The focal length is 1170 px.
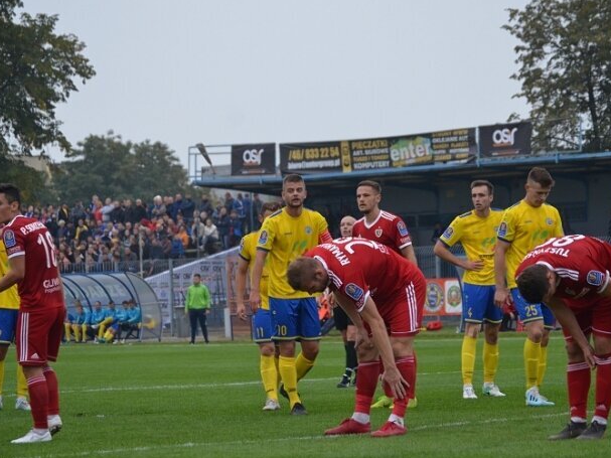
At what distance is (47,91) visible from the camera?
58.3 metres

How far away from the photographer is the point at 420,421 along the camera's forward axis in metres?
10.9

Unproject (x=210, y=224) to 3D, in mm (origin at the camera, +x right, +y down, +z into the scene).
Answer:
(-3599, -152, 44771)

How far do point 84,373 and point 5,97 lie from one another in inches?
1527

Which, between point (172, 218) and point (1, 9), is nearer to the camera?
point (172, 218)

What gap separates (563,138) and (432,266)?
1453 cm

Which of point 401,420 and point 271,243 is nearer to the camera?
point 401,420

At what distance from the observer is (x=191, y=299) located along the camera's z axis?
117 feet

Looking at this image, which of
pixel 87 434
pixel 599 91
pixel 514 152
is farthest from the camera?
pixel 599 91

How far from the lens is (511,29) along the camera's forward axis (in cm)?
5703

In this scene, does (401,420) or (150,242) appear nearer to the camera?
(401,420)

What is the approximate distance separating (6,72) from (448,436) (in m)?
51.8

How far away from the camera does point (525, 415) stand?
11.2 meters

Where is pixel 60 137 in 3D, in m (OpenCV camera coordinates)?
(-12.43, -4.66, 60.05)

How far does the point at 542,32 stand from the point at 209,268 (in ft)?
79.7

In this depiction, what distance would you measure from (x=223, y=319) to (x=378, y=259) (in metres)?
31.5

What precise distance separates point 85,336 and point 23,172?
67.1ft

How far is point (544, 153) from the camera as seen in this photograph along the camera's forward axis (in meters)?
44.7

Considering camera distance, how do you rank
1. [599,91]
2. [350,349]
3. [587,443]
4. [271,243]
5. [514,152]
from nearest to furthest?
[587,443] < [271,243] < [350,349] < [514,152] < [599,91]

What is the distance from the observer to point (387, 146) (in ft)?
157

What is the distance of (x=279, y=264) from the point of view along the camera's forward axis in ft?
43.4

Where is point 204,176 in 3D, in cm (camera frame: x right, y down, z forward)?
(-442, -230, 5169)

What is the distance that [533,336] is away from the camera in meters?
13.0
